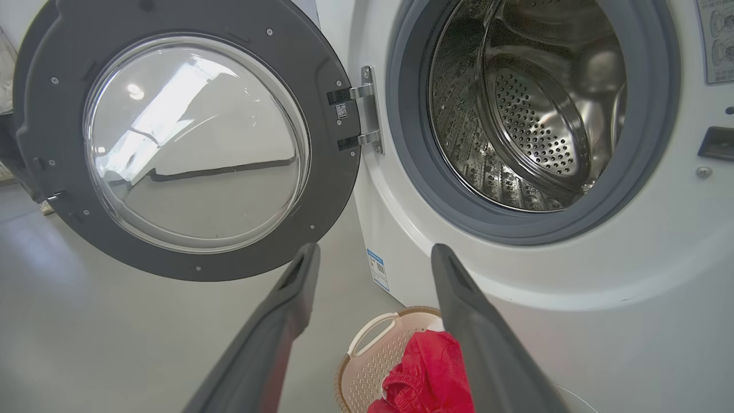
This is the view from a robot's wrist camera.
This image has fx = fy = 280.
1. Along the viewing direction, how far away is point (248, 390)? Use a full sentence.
Point (248, 390) has a depth from the camera of 5.3 centimeters.
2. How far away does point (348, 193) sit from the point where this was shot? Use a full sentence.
Along the camera's viewing axis, point (348, 193) is 49.5 centimeters out.
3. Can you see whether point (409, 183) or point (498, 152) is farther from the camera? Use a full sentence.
Comparing point (498, 152) and point (409, 183), the more distant object is point (498, 152).
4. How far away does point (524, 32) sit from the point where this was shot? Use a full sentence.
Looking through the camera, point (524, 32) is about 49.7 centimeters away.
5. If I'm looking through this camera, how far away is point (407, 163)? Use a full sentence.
The camera is separated from point (407, 163) by 44.2 centimeters.
